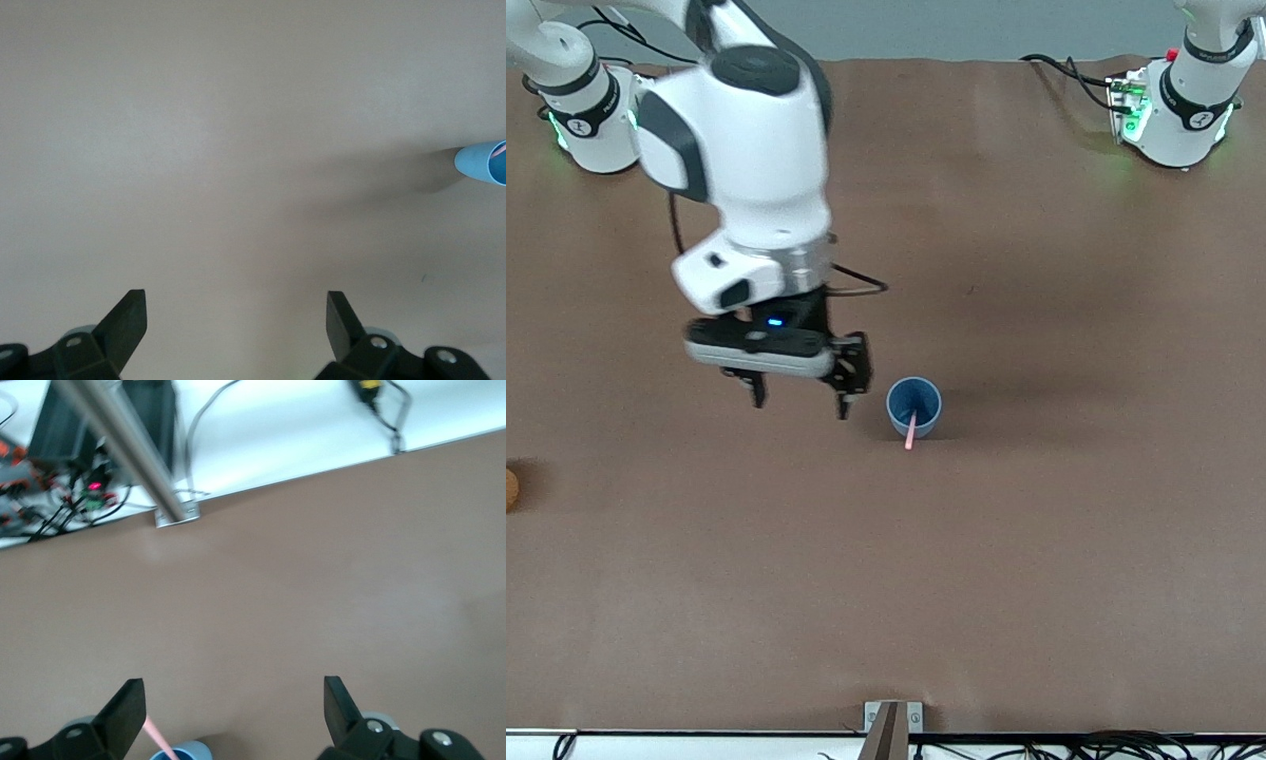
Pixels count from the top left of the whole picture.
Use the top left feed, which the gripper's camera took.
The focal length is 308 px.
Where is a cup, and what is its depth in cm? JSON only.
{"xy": [482, 163], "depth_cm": 52.2}
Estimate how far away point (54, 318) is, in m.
0.649
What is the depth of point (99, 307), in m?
0.646
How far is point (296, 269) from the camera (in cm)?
63.5
